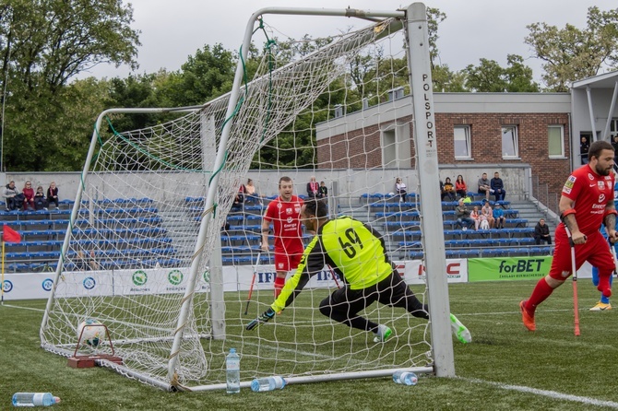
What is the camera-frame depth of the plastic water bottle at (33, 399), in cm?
572.3
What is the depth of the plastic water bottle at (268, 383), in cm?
617.2
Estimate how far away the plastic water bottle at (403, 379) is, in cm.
623.4
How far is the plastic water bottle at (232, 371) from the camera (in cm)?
608.6
